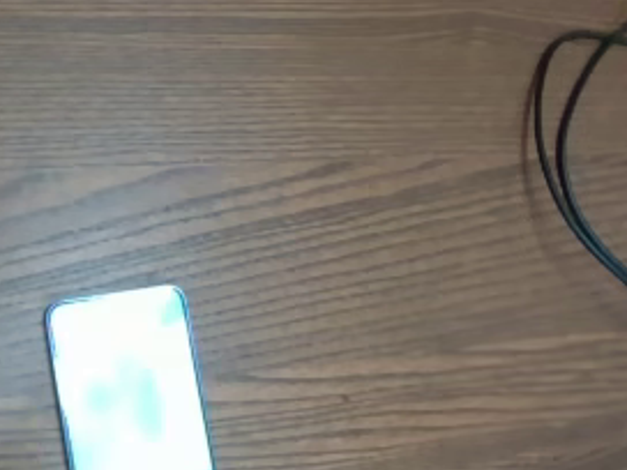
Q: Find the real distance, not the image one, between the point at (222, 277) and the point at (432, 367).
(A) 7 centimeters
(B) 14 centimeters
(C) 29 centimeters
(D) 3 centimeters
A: (B) 14 centimeters
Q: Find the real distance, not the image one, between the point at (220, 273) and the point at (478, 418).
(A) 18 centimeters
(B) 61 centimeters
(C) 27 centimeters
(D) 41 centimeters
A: (A) 18 centimeters
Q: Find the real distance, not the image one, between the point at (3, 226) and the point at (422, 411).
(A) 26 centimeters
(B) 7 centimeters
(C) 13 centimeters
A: (A) 26 centimeters
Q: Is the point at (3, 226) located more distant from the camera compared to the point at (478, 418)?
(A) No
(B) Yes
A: (A) No
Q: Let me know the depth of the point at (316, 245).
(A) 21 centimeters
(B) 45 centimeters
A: (B) 45 centimeters
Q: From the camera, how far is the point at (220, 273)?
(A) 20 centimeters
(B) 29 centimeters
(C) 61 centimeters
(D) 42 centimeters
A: (D) 42 centimeters
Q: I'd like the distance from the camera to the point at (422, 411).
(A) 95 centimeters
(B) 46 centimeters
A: (B) 46 centimeters
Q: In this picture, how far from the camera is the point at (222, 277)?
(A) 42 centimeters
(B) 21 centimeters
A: (A) 42 centimeters
